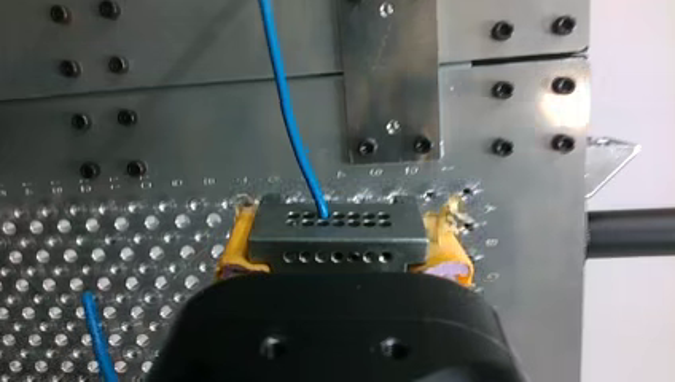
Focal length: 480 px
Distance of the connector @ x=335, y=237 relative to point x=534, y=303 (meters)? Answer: 0.205 m
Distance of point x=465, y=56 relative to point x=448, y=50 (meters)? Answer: 0.010 m
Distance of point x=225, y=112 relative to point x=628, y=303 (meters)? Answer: 0.278 m
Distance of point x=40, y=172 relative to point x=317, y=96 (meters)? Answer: 0.184 m
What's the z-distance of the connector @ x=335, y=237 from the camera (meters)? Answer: 0.115 m
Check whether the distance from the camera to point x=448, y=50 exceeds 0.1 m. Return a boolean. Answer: True
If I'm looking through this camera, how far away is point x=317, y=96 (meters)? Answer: 0.268 m
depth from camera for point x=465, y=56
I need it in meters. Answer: 0.254 m
